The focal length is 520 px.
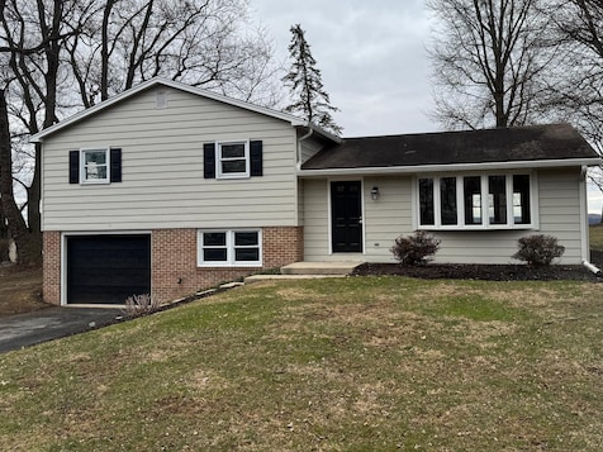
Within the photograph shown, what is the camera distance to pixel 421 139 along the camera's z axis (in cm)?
1571

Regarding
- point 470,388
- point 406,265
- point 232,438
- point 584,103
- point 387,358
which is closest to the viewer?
point 232,438

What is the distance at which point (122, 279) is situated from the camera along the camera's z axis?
16.1 m

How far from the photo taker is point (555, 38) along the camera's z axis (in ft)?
59.6

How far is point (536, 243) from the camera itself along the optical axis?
38.3ft

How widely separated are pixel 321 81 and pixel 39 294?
24.4 meters

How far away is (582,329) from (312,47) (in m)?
32.7

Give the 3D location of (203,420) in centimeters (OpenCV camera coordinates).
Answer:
(-84, 168, 463)

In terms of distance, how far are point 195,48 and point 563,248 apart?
21.5 metres

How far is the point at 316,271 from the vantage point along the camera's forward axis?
12.7 m

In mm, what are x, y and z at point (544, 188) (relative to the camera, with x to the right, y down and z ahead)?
(6056, -948, 12729)

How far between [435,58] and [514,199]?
47.7 feet

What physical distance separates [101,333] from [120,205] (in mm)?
7864

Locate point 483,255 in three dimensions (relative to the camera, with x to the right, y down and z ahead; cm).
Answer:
(467, 74, 1324)

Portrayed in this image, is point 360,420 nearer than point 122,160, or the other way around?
point 360,420

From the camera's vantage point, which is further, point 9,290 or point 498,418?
point 9,290

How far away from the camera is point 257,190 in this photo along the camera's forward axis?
1439 centimetres

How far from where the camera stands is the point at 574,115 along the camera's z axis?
2629cm

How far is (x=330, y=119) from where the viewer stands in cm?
3520

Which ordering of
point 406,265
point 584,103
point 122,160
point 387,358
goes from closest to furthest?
point 387,358
point 406,265
point 122,160
point 584,103

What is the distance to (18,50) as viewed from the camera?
69.9 ft

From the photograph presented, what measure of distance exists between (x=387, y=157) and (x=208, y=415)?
10.7 meters

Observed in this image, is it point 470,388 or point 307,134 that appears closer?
point 470,388
